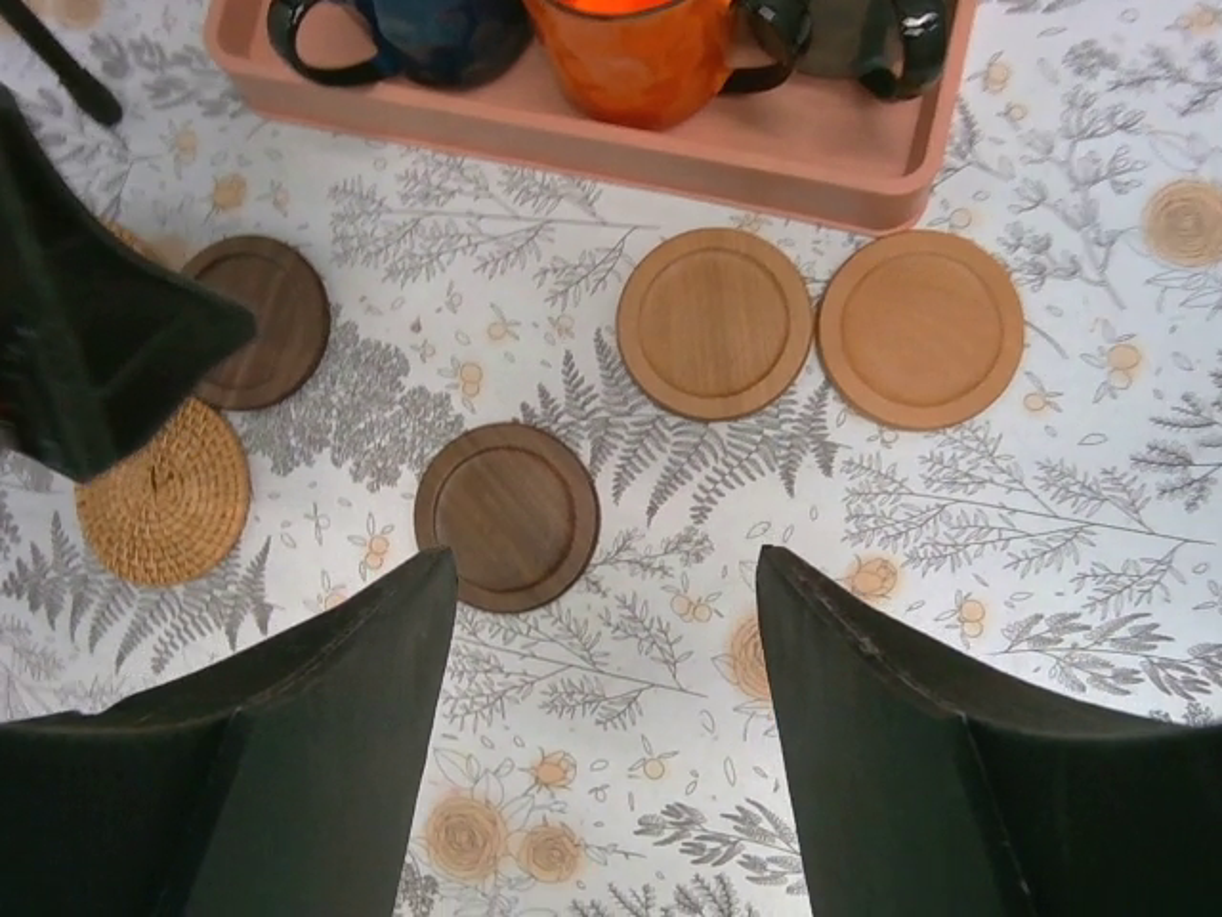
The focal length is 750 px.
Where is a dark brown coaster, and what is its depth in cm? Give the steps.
Location: (506, 497)
Opposite edges: (451, 444), (566, 587)
Span in pixels = √((566 - 451)² + (587 - 444)²) = 184 px
True span ≈ 8.7 cm
Depth = focal length · true span / span in pixels = 750 · 8.7 / 184 = 35.5 cm
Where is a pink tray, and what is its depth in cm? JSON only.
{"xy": [816, 151], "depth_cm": 33.6}
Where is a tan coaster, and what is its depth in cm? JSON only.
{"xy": [163, 516], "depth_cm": 37.8}
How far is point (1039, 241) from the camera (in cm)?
33.5
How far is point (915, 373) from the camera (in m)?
0.334
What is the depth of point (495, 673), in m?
0.358
